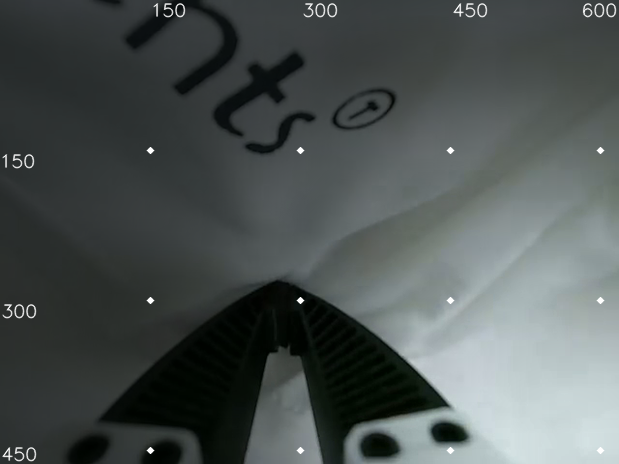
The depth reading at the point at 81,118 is 0.121 m.
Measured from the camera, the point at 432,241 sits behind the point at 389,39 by 0.039 m.
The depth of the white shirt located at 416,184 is 0.144 m.
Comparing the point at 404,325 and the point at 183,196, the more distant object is the point at 404,325.
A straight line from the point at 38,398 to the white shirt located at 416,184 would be 0.137 m long.
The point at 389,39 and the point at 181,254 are 0.091 m apart.
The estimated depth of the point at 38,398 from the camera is 0.136 m.
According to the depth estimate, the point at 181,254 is 0.145 m from the camera.
